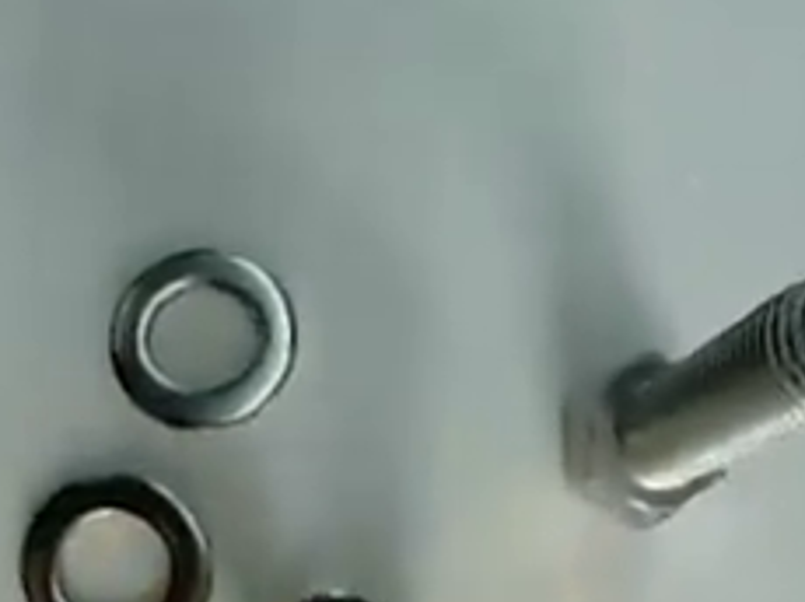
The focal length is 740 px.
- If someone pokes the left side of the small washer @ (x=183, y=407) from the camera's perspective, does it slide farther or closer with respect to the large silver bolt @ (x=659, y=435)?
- Closer.
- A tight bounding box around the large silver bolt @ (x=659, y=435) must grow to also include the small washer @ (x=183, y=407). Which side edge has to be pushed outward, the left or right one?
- Left.
